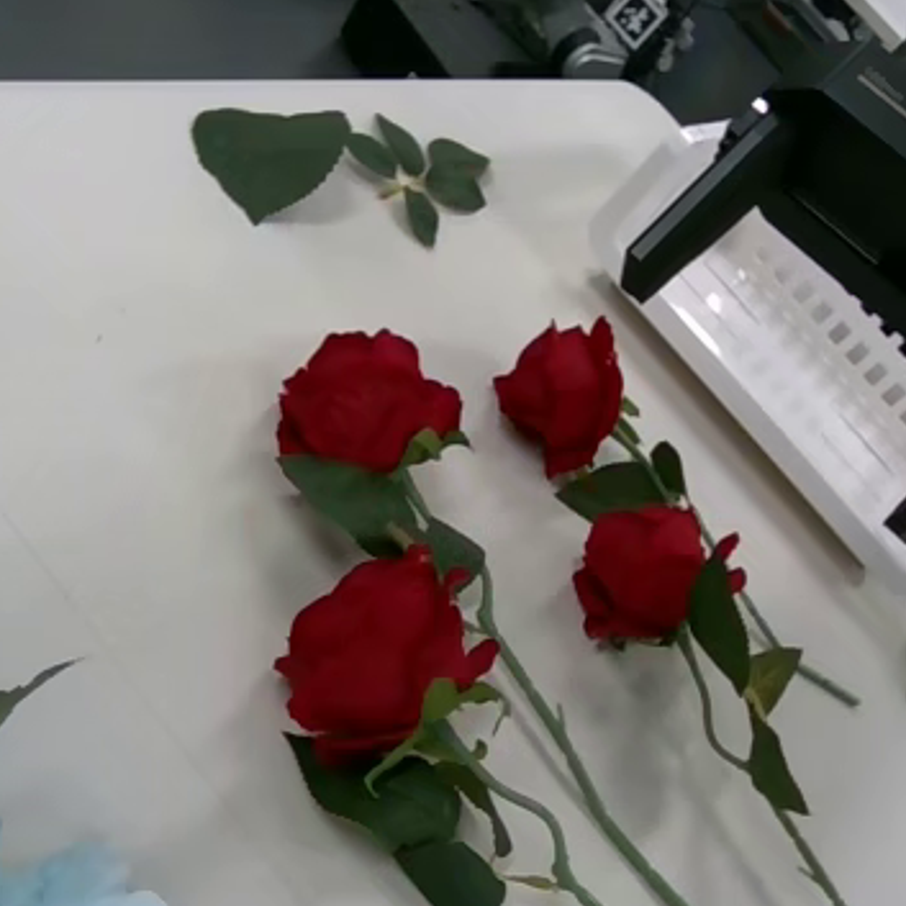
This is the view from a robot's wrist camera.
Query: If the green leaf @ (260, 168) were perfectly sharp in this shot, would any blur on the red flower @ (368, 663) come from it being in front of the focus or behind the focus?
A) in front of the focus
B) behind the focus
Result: A
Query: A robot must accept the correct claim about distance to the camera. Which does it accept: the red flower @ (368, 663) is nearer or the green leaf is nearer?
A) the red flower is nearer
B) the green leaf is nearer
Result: A
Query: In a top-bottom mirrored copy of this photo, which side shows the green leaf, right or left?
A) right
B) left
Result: B
